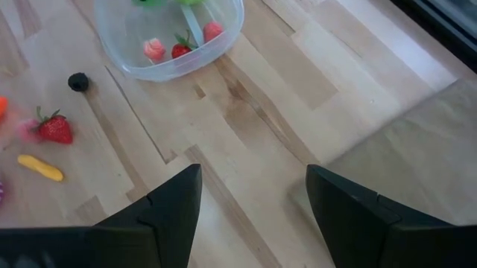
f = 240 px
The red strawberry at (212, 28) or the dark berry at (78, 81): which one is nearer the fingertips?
Between the red strawberry at (212, 28) and the dark berry at (78, 81), the closer to the fingers is the red strawberry.
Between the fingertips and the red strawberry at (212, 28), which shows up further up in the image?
In the image, the red strawberry at (212, 28) appears further up.
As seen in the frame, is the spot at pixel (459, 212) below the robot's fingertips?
Yes.
